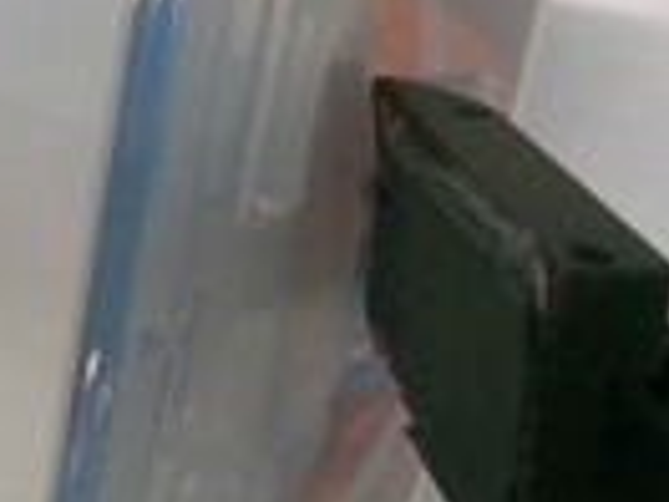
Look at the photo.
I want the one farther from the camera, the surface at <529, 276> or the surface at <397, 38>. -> the surface at <397, 38>
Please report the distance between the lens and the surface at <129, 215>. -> about 8 cm
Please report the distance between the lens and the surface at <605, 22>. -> about 17 cm
